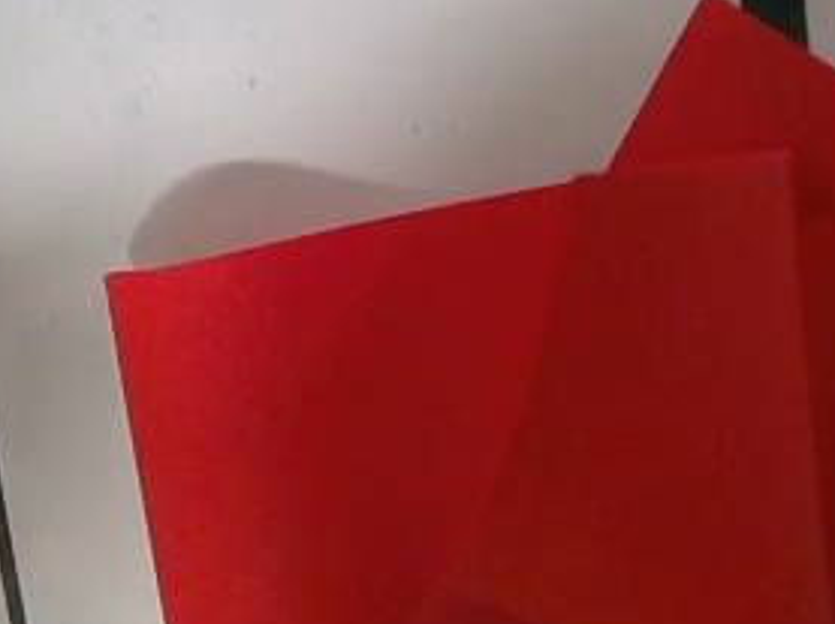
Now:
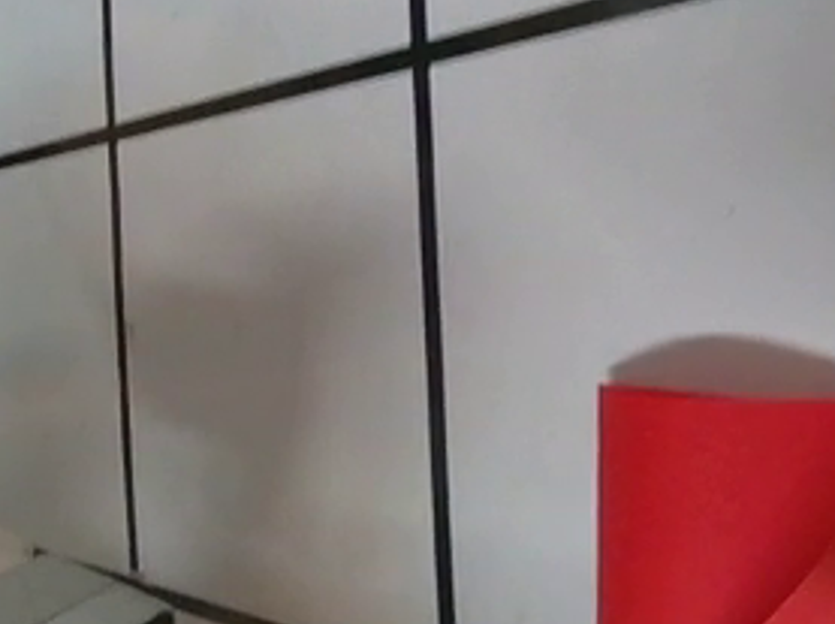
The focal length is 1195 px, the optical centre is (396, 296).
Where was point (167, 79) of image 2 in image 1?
out of view
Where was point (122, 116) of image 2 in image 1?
out of view
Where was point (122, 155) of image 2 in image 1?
out of view
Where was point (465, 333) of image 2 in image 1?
out of view
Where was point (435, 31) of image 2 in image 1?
out of view
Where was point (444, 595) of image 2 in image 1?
out of view
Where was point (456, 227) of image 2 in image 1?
out of view
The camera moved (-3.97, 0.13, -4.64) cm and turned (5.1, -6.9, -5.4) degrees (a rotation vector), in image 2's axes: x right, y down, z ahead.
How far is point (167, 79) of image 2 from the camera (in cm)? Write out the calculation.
In image 1: out of view, so can't triangulate
Depth by eye ≈ 24.3 cm
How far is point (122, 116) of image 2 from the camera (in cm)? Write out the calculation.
In image 1: out of view, so can't triangulate
Depth by eye ≈ 25.7 cm
